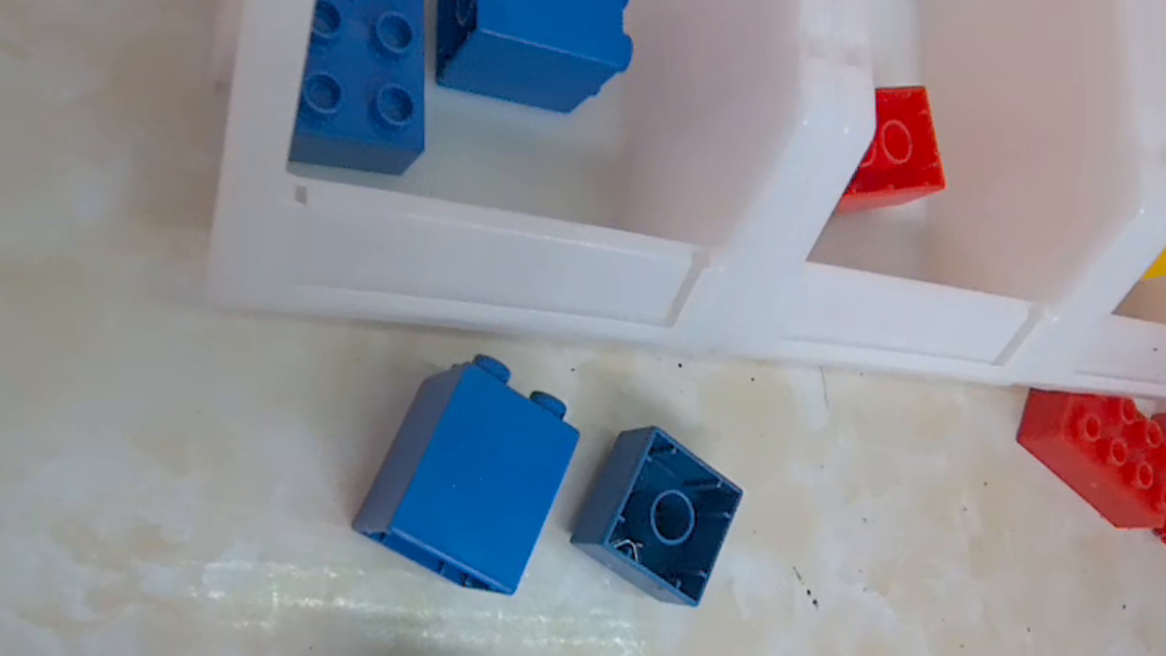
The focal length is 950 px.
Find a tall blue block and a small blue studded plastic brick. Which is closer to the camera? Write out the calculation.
Tall blue block: at (461, 498), depth ~ 20.2 cm
Small blue studded plastic brick: at (659, 509), depth ~ 24.7 cm
Comparison: 20.2 < 24.7
Answer: tall blue block
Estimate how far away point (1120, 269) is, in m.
0.275
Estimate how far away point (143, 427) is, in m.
0.201
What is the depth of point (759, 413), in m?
0.283
